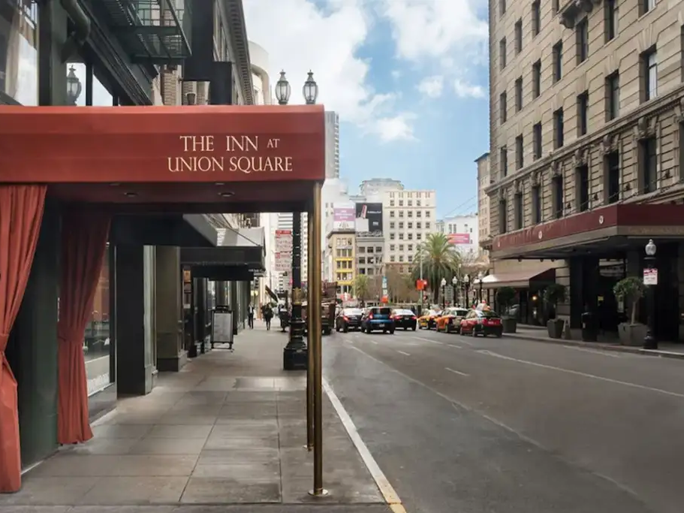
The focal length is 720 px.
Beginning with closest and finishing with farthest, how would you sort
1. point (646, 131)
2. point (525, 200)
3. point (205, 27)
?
point (205, 27) → point (646, 131) → point (525, 200)

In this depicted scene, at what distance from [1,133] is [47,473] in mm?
3531

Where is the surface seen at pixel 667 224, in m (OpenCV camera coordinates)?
(12.38, -1.20, 27.03)

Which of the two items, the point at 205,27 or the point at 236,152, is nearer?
the point at 236,152

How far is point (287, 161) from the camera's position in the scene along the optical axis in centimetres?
689

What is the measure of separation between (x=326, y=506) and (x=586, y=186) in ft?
114

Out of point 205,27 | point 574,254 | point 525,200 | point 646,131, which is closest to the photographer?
point 205,27

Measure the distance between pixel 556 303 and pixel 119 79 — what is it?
100ft

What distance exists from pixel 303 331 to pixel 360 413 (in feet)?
27.0

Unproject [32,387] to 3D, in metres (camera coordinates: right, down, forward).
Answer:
(-3.50, 1.48, 8.13)

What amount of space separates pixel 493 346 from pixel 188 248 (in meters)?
15.1

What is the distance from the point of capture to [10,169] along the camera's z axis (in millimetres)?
6727

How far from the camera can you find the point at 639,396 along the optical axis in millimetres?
13693

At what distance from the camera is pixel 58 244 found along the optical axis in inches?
337

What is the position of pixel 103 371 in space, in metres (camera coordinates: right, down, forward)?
(-3.83, 1.84, 11.52)

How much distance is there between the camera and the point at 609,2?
3593 cm

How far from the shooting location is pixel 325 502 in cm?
658

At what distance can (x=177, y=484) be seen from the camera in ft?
23.5

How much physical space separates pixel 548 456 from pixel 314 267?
4.15 meters

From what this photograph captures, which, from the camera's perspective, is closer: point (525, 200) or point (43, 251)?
point (43, 251)

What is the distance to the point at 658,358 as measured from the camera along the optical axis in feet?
75.7

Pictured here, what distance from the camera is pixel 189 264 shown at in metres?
20.3

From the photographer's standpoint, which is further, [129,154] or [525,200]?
[525,200]
